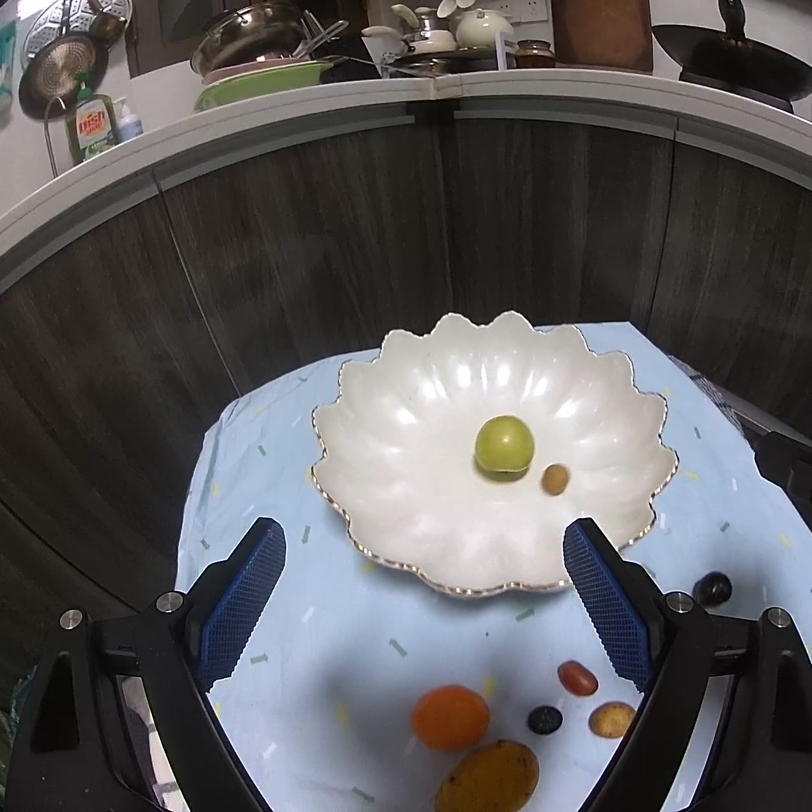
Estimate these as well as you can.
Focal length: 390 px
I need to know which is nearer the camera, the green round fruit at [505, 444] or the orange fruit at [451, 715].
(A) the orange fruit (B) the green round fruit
(A)
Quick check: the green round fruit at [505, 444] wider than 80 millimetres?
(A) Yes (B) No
(B)
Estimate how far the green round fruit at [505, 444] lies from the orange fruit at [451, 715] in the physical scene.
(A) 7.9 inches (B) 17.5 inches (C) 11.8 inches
(A)
